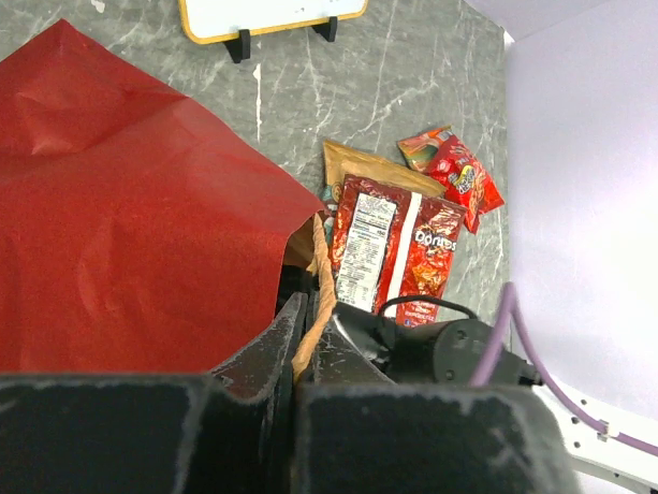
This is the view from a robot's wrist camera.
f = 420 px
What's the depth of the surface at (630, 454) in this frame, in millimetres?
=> 321
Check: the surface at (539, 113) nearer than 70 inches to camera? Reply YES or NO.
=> YES
